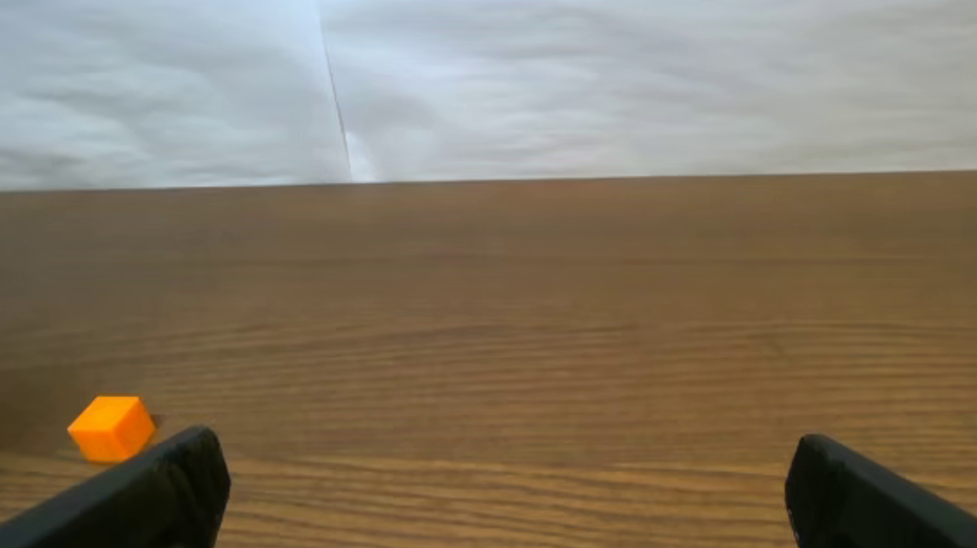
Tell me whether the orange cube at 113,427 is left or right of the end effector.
left

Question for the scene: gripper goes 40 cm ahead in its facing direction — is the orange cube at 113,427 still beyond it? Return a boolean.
false

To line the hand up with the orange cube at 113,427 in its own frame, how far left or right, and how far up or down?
left: 21.8 cm, then down: 14.5 cm

